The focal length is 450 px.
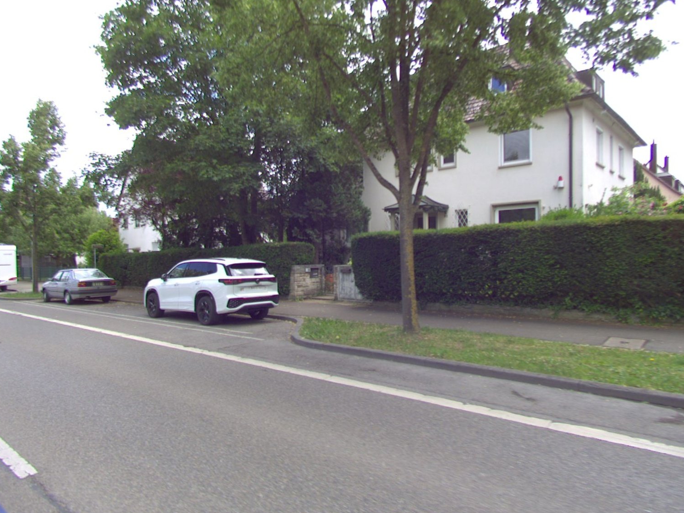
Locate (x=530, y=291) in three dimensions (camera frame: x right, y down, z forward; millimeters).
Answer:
(4182, 757, 10220)

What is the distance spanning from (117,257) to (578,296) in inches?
891

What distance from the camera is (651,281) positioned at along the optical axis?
8686 mm

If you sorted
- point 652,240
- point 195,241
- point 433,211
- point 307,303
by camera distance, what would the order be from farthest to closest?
point 195,241 → point 433,211 → point 307,303 → point 652,240

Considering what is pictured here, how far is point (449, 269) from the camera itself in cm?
1139

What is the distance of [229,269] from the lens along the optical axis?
35.8ft

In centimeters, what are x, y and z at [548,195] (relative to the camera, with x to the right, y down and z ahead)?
(750, -216, 1677)

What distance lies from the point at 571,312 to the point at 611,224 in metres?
1.98

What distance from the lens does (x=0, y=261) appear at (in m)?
27.2

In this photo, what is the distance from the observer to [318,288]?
1642 cm

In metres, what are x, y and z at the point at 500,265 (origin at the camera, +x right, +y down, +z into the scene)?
(3.76, 0.22, 10.90)

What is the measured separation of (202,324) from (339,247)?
1301 cm

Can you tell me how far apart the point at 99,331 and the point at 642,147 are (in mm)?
25063

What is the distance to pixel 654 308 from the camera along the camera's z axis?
893 cm

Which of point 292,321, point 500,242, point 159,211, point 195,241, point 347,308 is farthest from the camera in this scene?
point 195,241

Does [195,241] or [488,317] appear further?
[195,241]

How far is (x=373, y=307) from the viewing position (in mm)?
13755

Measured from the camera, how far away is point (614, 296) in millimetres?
9146

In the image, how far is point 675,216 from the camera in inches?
327

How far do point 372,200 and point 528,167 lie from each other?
287 inches

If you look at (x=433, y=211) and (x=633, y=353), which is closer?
(x=633, y=353)

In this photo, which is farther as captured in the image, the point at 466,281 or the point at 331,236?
the point at 331,236

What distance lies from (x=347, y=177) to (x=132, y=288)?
13540mm
